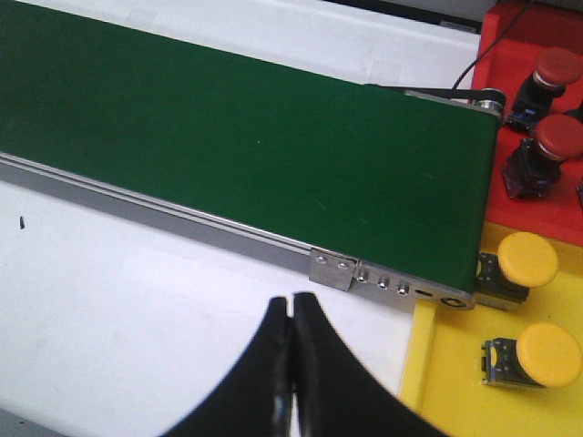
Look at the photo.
Judging by the picture, is the yellow-capped button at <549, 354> right of the gripper or left of it?
right
Seen from the wrist camera, is moving the yellow-capped button toward the yellow tray at <442, 387> a move to the right or to the left?
left
Would the fingertips end up short of the yellow tray at <442, 387> if the gripper moved forward exactly 80 mm? True or false?
true
Which vertical direction in the image leads the gripper away from the yellow tray at <442, 387>?
up
